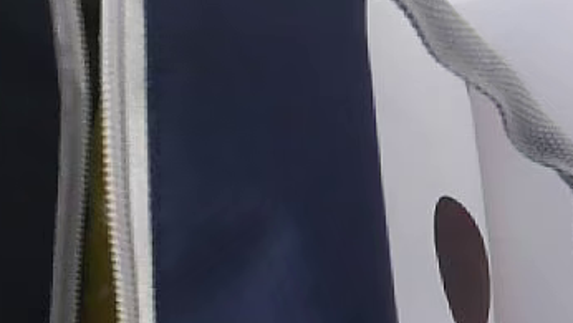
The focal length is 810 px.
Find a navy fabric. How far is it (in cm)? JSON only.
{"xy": [267, 197], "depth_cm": 15.1}
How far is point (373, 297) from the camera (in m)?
0.154
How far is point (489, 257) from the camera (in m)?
0.350
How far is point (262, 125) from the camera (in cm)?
15.2
